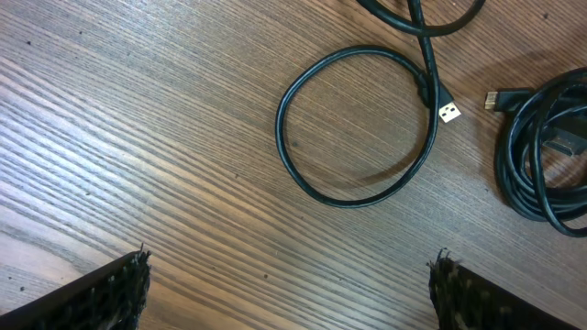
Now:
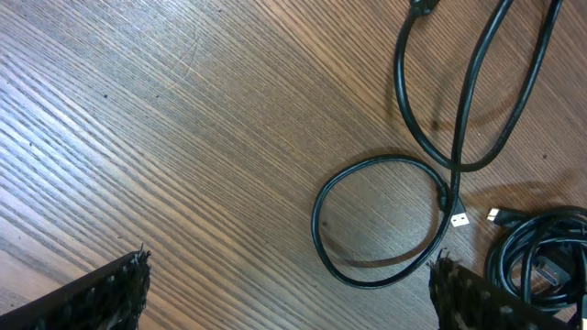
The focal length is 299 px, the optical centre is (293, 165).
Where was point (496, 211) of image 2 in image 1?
[494, 95]
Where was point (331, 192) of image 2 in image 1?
[292, 105]
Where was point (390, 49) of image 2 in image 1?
out of view
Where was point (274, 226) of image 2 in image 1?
[240, 156]
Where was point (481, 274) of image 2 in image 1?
[491, 177]
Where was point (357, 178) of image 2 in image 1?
[318, 85]
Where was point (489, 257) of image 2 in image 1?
[497, 154]
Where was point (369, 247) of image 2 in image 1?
[351, 164]
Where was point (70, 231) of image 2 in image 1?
[39, 195]
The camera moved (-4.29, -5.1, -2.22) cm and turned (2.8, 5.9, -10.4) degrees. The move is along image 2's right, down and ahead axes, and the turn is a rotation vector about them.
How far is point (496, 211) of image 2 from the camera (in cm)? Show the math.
Same point in image 1: (494, 95)
Lens distortion: small
Without the rotation = (494, 95) rotated by (-2.8, -5.9, 10.4) degrees = (458, 146)
Shift in y = 146 - 211 = -65 px
Pixels from centre = 146 - 165 = -19 px
Depth = (focal length * move down - pixels from centre * move ahead) / shift = (299 * (-5.1) - (-19) * (-2.22)) / (-65) = (-1524.9 - 42.18) / (-65) = -1567.08 / (-65) = 24.1 cm
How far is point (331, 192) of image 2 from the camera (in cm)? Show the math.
Same point in image 1: (292, 105)
Lens distortion: small
Without the rotation = (292, 105) rotated by (-2.8, -5.9, 10.4) degrees = (271, 118)
Shift in y = 118 - 192 = -74 px
Pixels from centre = 118 - 165 = -47 px
Depth = (focal length * move down - pixels from centre * move ahead) / shift = (299 * (-5.1) - (-47) * (-2.22)) / (-74) = (-1524.9 - 104.34) / (-74) = -1629.24 / (-74) = 22.0 cm
